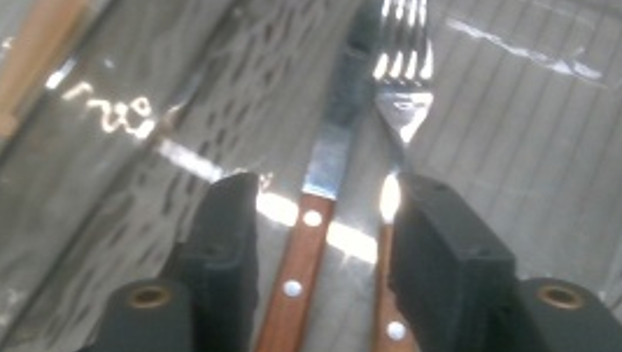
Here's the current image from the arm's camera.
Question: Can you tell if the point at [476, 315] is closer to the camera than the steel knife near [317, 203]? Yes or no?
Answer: Yes

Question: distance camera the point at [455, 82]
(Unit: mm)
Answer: Roughly 221 millimeters.

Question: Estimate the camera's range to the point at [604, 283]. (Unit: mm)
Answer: Roughly 194 millimeters from the viewpoint.

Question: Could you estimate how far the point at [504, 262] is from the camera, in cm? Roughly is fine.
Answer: The camera is 7 centimeters from the point at [504, 262].

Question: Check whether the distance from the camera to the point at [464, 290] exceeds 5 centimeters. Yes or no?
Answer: Yes

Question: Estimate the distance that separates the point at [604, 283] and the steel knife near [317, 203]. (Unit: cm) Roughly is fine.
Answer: 11 centimeters

